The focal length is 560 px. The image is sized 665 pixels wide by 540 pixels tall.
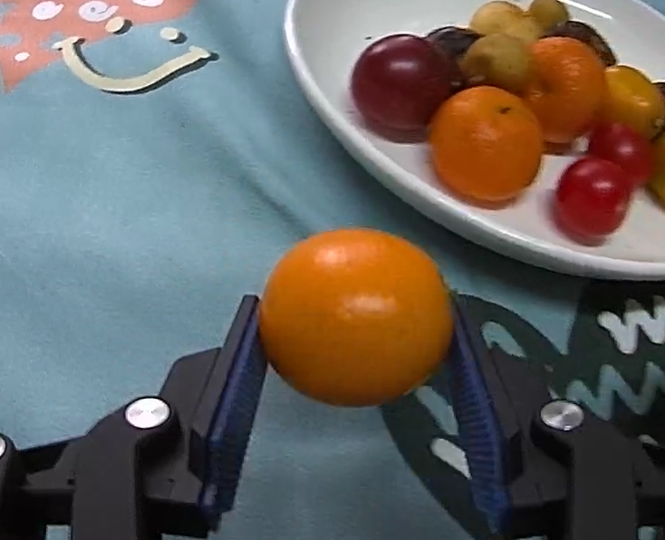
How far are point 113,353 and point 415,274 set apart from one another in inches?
4.03

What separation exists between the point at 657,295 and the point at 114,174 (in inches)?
8.61

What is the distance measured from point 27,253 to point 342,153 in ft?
0.418

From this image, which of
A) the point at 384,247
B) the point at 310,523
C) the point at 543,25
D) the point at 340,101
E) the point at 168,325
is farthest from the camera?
the point at 543,25

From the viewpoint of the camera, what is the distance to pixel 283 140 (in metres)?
0.220

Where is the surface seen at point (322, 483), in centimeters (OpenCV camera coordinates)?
(-0.3, 6.1, 15.1)

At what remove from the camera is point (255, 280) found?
185 millimetres

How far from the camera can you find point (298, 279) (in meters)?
0.105

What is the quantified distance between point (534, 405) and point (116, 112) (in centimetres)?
20.1

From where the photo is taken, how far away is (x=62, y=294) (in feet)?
0.553

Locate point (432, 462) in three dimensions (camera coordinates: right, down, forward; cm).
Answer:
(2.9, 5.8, 15.8)

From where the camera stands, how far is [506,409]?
0.085 m

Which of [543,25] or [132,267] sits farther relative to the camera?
[543,25]

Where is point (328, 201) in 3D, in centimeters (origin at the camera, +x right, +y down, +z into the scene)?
(-0.2, -2.5, 20.6)

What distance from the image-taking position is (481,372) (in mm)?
95

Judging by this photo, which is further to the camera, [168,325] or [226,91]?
[226,91]

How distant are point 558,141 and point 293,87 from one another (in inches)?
4.72

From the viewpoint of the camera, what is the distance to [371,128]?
22.0cm

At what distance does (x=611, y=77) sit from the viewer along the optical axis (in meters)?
0.218

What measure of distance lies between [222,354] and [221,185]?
0.117 meters

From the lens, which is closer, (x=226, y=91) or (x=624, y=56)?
(x=226, y=91)

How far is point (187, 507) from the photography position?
0.072 metres

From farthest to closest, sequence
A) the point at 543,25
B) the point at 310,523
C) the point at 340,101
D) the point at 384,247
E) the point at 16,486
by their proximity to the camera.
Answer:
the point at 543,25 > the point at 340,101 > the point at 310,523 > the point at 384,247 > the point at 16,486
